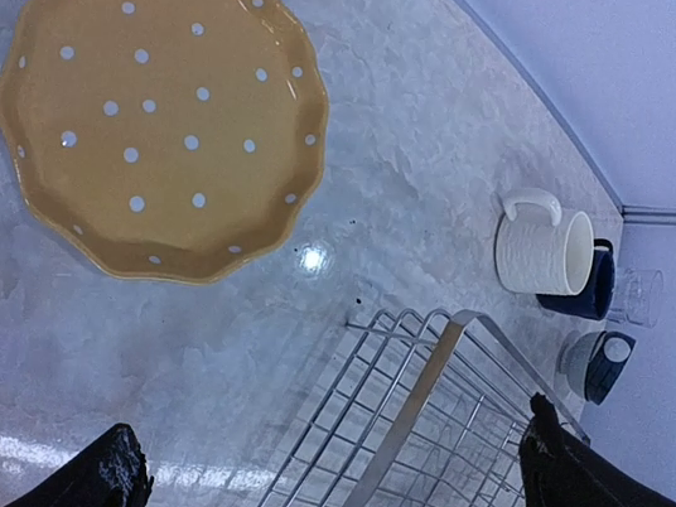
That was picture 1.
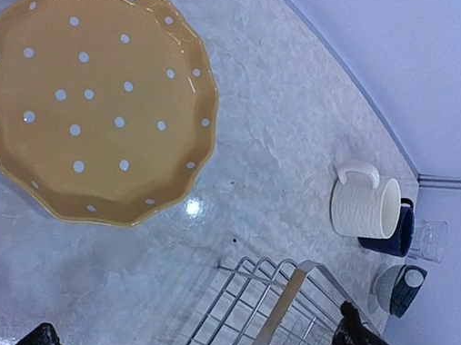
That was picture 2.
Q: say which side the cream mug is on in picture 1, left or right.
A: Right
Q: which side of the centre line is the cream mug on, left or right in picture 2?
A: Right
